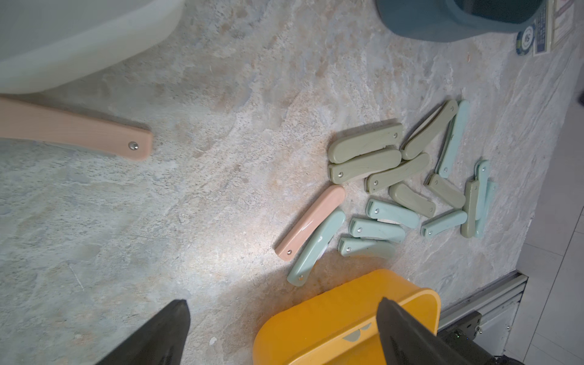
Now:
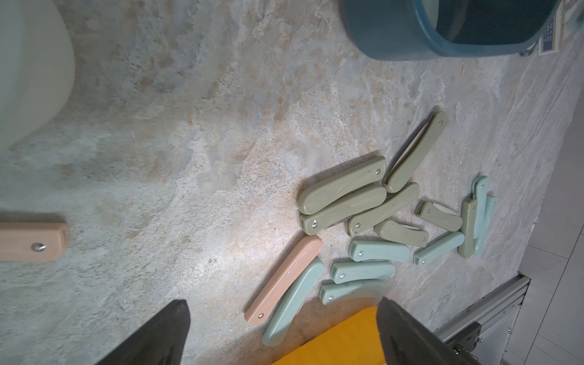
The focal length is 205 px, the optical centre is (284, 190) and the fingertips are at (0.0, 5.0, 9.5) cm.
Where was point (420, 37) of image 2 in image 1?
[442, 9]
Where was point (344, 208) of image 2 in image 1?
[365, 164]
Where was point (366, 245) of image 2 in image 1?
[381, 204]
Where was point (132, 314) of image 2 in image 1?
[186, 228]
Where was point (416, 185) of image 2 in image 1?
[426, 155]
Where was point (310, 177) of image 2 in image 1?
[338, 131]
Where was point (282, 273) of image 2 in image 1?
[310, 215]
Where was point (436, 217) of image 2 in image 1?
[443, 189]
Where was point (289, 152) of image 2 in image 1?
[324, 106]
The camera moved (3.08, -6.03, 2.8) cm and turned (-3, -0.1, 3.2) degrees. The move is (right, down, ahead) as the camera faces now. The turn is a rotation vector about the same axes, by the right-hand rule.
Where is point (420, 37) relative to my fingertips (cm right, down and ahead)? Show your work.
In image 1: (442, 9)
Lens distortion: small, but non-square pixels can throw off triangulation
Estimated depth ≈ 11.5 cm
Right of the camera ≈ 7.7 cm
Down from the camera ≈ -8.1 cm
Offset = (right, down, depth) - fingertips = (7.7, -8.1, 11.5) - (0.0, 5.0, 9.5) = (7.7, -13.1, 2.0) cm
Is that point where the fingertips would close? no
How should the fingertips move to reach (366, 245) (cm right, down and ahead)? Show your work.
In image 1: (381, 204)
Lens distortion: small
With the camera's turn undone = (381, 204) rotated by (3, 0.1, -3.2) degrees = (382, 188)
Disparity in y = 188 - 245 = -57 px
Pixels from centre = 188 - 190 = -2 px
Depth = (focal length × move down - pixels from centre × move ahead) / disparity = (205 × (-6.03) - (-2) × 2.8) / (-57) = (-1236.15 - (-5.6)) / (-57) = -1230.55 / (-57) = 21.6 cm
Right of the camera ≈ 8.6 cm
Down from the camera ≈ 5.4 cm
Offset = (right, down, depth) - fingertips = (8.6, 5.4, 21.6) - (0.0, 5.0, 9.5) = (8.6, 0.4, 12.1) cm
Is that point where the fingertips would close? no
